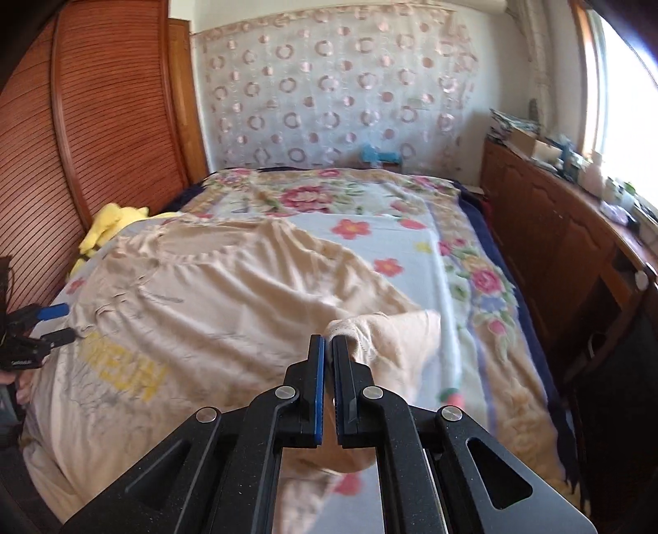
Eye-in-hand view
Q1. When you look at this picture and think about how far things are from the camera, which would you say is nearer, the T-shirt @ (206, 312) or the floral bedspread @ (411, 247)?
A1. T-shirt

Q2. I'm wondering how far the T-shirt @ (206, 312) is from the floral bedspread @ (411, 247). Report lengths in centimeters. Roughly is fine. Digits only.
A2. 26

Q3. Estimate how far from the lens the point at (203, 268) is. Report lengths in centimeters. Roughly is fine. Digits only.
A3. 30

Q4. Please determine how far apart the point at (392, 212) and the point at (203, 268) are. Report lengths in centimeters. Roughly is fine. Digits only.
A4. 82

